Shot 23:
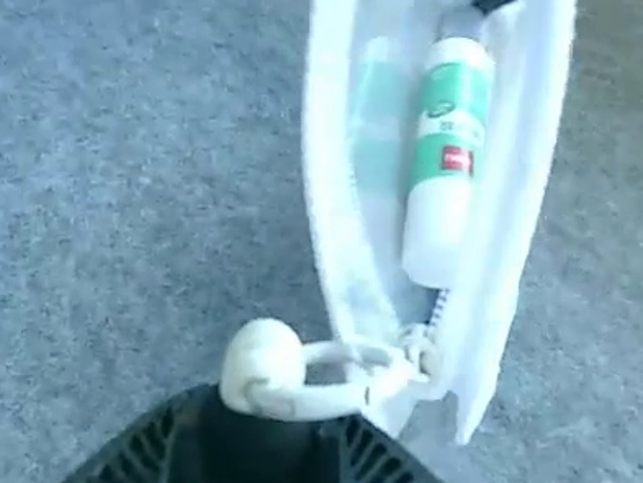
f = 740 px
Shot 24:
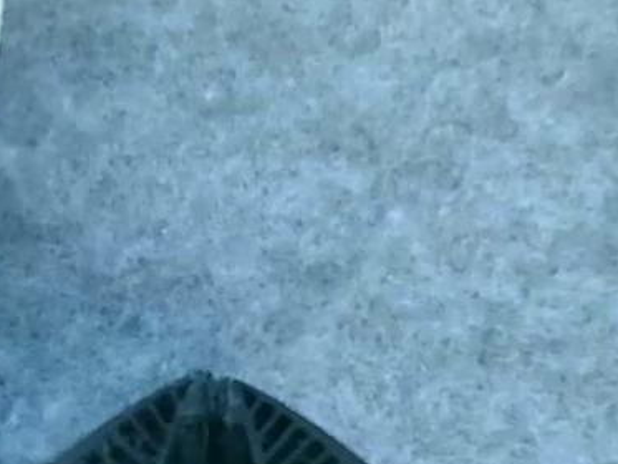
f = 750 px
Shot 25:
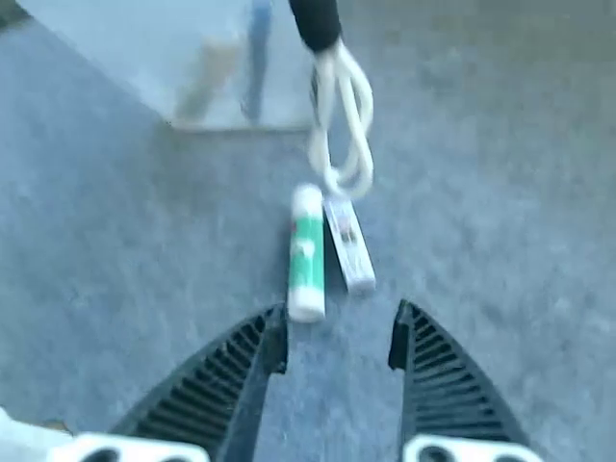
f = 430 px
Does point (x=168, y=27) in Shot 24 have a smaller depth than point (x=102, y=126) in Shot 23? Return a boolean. True
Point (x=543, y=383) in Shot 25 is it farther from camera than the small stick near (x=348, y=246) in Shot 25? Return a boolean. False
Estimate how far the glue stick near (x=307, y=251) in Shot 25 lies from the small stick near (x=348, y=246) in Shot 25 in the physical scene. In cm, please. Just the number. 2.3
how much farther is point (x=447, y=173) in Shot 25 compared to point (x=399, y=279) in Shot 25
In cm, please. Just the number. 3.7
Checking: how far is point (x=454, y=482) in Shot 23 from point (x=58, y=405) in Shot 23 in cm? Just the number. 14.1
